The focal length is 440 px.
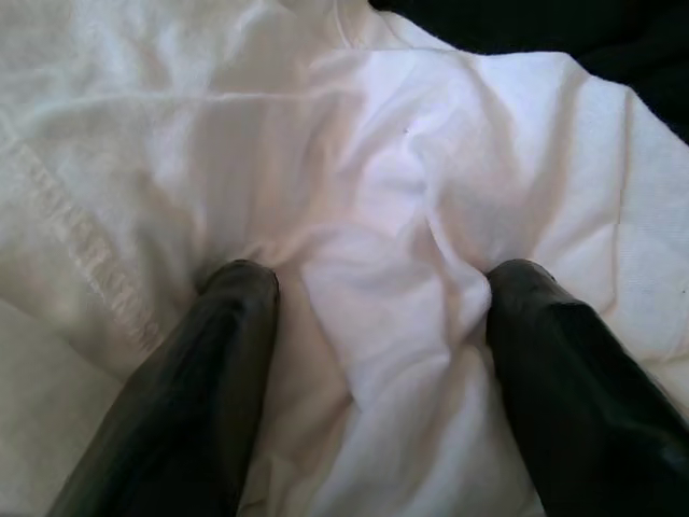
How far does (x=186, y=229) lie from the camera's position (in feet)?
0.285

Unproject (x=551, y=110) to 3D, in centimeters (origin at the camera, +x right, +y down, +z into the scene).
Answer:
(5.3, -3.7, 11.2)

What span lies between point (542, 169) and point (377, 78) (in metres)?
0.053

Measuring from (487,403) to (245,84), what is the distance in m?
0.089

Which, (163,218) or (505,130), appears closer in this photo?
(163,218)

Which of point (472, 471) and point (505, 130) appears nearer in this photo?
point (472, 471)

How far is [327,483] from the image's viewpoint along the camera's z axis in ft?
0.234

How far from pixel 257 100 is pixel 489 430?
0.283ft

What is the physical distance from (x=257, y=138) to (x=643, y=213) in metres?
0.092

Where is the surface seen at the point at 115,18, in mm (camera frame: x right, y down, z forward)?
(-48, -49, 91)

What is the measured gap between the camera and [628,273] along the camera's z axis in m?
0.099

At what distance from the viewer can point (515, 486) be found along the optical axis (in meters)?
0.081

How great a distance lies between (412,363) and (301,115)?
0.226ft

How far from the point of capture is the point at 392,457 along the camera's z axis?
0.225ft

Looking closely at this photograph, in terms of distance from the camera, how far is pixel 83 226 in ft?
0.255

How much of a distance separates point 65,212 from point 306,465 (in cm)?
6.3

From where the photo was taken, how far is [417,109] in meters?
0.112

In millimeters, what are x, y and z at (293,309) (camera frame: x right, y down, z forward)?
(-11, 12, 93)

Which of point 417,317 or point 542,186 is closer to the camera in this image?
point 417,317

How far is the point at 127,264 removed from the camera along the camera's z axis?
76 mm

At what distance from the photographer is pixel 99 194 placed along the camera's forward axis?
3.19 inches
